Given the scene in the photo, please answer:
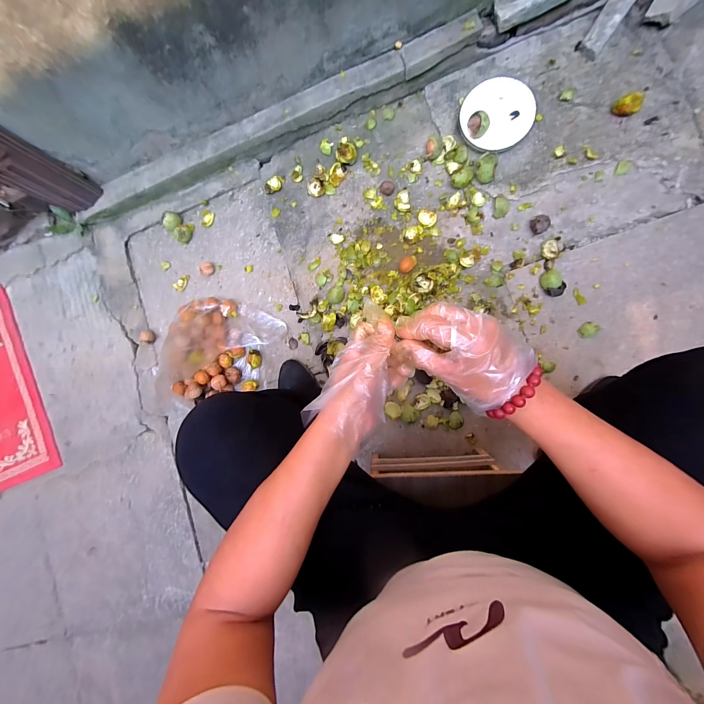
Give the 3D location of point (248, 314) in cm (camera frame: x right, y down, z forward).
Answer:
(-27.8, -10.0, 81.8)

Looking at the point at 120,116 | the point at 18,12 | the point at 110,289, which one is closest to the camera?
the point at 18,12

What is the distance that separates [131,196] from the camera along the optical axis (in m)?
0.83

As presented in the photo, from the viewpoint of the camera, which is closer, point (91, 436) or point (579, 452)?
point (579, 452)

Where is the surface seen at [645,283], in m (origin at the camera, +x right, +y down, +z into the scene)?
(0.673, -0.158, 0.696)

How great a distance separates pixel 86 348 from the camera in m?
0.90

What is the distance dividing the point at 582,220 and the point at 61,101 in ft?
3.85

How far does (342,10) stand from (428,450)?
978 mm

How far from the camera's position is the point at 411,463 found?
0.64 metres

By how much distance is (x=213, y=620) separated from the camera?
0.866 feet

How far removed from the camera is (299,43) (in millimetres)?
651

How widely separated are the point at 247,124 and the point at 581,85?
0.83m

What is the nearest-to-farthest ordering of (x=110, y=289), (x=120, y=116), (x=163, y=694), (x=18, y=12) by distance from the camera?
(x=163, y=694), (x=18, y=12), (x=120, y=116), (x=110, y=289)

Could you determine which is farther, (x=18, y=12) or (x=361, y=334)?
(x=18, y=12)

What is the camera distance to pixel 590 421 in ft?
0.94

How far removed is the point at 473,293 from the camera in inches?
29.67

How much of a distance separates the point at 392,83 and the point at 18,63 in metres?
0.74

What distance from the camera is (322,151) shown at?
0.81 m

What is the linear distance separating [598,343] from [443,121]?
2.204ft

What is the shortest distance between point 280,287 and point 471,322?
2.090ft

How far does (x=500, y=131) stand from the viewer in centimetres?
74.7

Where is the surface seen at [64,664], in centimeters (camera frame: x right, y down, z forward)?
(-86.6, 93.9, 91.2)

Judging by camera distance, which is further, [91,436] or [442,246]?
[91,436]
